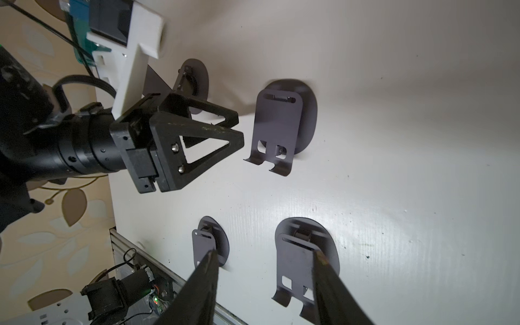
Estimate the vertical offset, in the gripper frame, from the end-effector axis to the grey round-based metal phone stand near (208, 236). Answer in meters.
0.165 meters down.

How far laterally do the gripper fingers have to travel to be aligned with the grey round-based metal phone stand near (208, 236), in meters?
0.098 meters left.

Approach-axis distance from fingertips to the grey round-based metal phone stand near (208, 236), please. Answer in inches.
6.4 inches.

